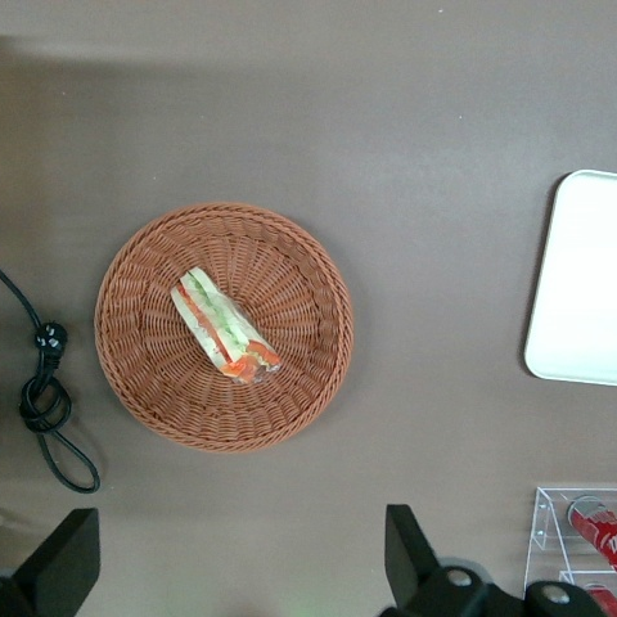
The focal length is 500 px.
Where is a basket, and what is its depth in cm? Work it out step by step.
Location: (265, 262)
Edge pixels: (95, 327), (352, 327)
Span in the image = 352 − 95 = 257 px
True span ≈ 29.4 cm
Depth = focal length × true span / span in the image = 500 × 29.4 / 257 = 57.2 cm
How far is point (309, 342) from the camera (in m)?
0.609
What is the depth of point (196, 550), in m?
0.664
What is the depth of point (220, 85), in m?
0.580
